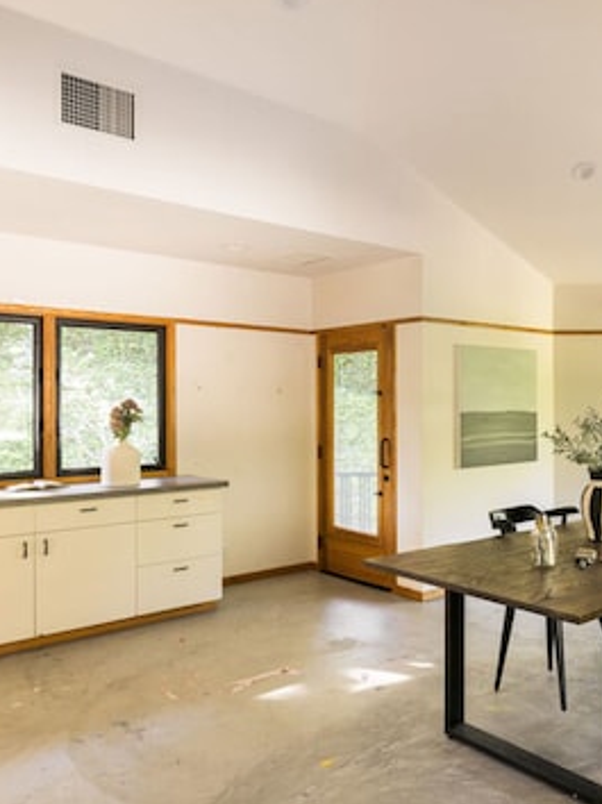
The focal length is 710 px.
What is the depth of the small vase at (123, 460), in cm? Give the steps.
Endpoints: (121, 441), (121, 486)
Actual size ~ 29.9 cm
Size in pixels = 486 - 441 = 45 px
Distance = focal length * actual size / size in pixels = 710 * 29.9 / 45 = 471.8 cm
